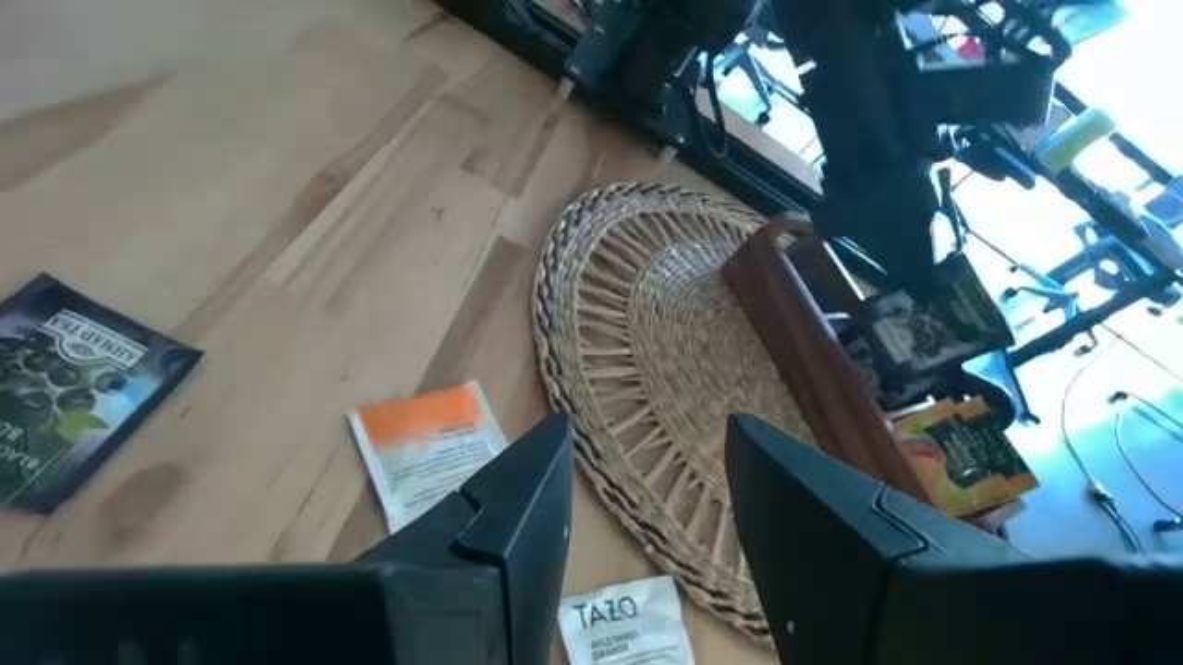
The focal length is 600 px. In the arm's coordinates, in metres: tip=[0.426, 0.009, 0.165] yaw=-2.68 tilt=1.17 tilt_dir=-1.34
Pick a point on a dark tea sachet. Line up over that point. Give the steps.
Dark tea sachet: pixel (919, 333)
Spot straight below the gripper: (409, 664)
Gap right in the image: about 0.264 m
Gap up in the image: about 0.207 m
Image right, in the arm's axes = (cos(yaw), sin(yaw)) = (cos(-2.68), sin(-2.68)) = (-0.895, -0.445)
Image up, in the arm's axes = (-sin(yaw), cos(yaw)) = (0.445, -0.895)
Move = gap right * image right + gap up * image up = 0.264 * (-0.895, -0.445) + 0.207 * (0.445, -0.895) = (-0.144, -0.303) m
Goal = tip + move = (0.426, 0.009) + (-0.144, -0.303) = (0.282, -0.294) m
Length of the move = sqrt((-0.144)^2 + (-0.303)^2) = 0.335 m
Lined up before moving (within 0.02 m)? 0.335 >= 0.02, so no
